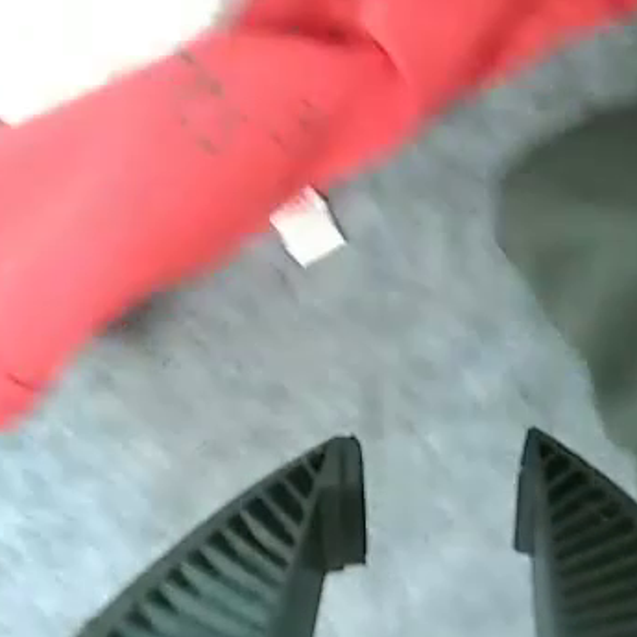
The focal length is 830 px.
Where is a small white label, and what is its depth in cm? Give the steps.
Location: (309, 229)
Edges: (283, 241), (332, 213)
Apparent span = √((332 - 283)² + (241 - 213)²) = 56 px
Physical span ≈ 1.5 cm
Distance from the camera = focal length · physical span / apparent span = 830 · 1.5 / 56 = 22.2 cm
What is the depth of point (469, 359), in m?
0.219
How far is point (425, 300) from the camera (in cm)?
22.1
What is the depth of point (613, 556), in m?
0.101
